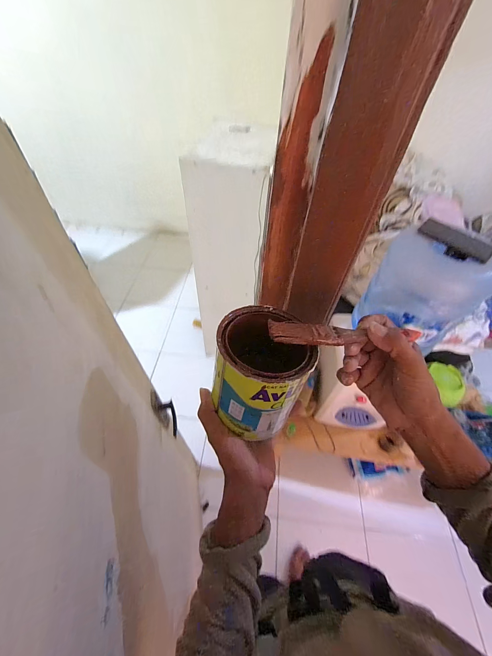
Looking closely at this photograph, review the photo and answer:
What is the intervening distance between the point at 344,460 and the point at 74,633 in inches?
55.10

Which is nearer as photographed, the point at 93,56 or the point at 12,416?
the point at 12,416

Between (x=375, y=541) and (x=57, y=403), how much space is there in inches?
66.80

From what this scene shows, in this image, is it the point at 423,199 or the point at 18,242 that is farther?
the point at 423,199

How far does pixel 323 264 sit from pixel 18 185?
0.327 m

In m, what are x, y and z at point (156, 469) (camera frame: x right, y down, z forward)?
(-0.192, 0.302, 0.576)

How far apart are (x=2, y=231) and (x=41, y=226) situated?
0.070 m

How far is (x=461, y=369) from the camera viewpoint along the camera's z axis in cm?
139.5

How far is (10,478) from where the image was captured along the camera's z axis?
0.593 ft

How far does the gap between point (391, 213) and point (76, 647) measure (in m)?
1.560

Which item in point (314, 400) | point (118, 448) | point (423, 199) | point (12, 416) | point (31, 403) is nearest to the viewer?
point (12, 416)

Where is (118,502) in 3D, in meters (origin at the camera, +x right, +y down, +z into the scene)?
(-0.167, 0.228, 0.351)

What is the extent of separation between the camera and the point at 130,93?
2054mm

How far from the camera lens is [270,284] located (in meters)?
0.399

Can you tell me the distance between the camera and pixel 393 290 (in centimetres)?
74.7

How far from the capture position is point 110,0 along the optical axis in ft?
5.705

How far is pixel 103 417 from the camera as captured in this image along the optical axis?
34.5 centimetres

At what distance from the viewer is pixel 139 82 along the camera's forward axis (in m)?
2.031

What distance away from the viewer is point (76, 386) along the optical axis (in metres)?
0.294

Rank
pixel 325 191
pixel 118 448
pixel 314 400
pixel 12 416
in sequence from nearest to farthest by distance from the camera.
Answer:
pixel 12 416 < pixel 325 191 < pixel 118 448 < pixel 314 400

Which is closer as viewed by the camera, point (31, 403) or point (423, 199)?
point (31, 403)

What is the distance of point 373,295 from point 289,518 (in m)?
1.147

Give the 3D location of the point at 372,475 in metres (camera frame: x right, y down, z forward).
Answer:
(0.657, 0.767, 1.399)
